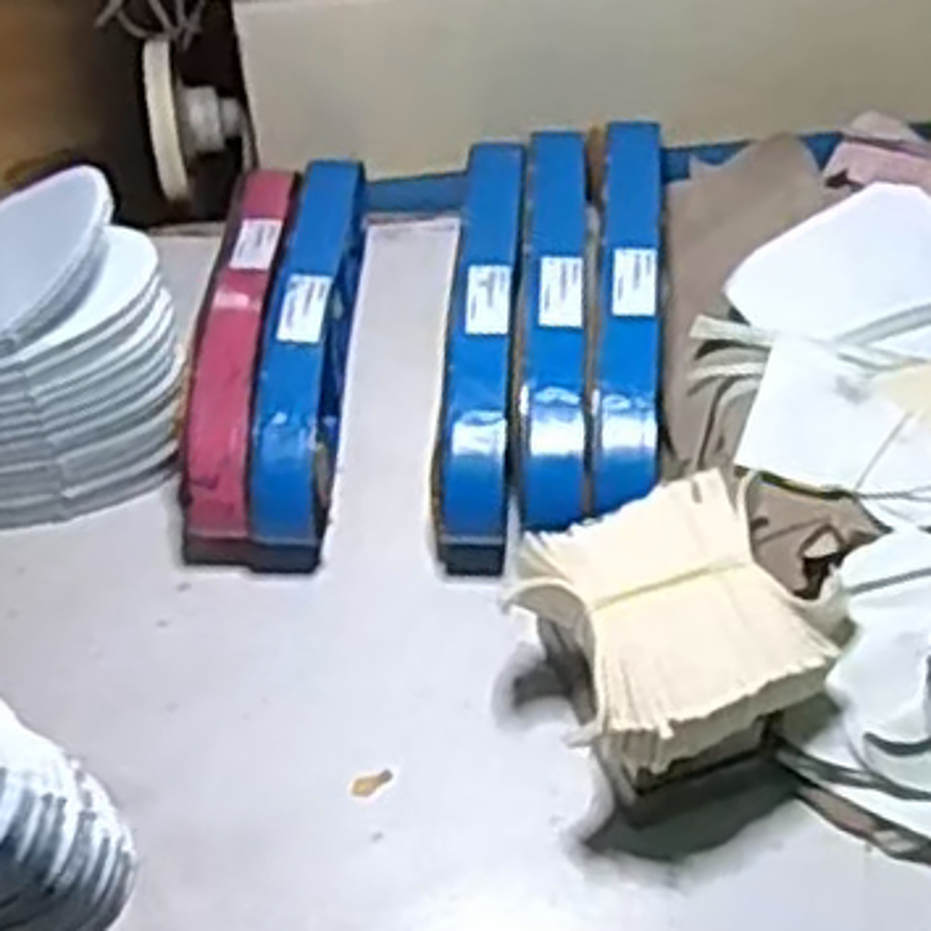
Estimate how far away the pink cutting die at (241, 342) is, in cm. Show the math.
Endpoints: (254, 171), (208, 564)
Real size ≈ 21.4 cm
Size in pixels = √((254 - 208)² + (564 - 171)²) = 396 px
Focal length ≈ 1600 px
Distance = focal length · real size / size in pixels = 1600 · 21.4 / 396 = 86.5 cm
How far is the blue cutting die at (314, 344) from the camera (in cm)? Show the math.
Endpoints: (329, 163), (276, 569)
Real size ≈ 21.9 cm
Size in pixels = √((329 - 276)² + (569 - 163)²) = 409 px
Distance = focal length · real size / size in pixels = 1600 · 21.9 / 409 = 85.7 cm
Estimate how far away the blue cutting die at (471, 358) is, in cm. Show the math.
Endpoints: (484, 145), (468, 577)
Real size ≈ 23.6 cm
Size in pixels = √((484 - 468)² + (577 - 145)²) = 432 px
Distance = focal length · real size / size in pixels = 1600 · 23.6 / 432 = 87.4 cm
